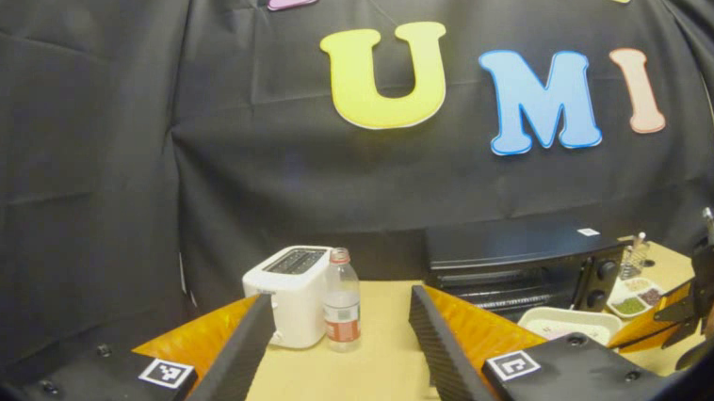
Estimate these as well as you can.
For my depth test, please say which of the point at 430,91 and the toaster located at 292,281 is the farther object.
the point at 430,91
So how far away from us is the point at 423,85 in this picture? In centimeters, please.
74.3 centimeters
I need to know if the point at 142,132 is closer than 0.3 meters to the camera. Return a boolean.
false
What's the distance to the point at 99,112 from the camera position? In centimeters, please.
56.3 centimeters
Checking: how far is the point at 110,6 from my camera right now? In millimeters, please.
502 millimeters
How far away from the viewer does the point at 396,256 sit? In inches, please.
32.8 inches
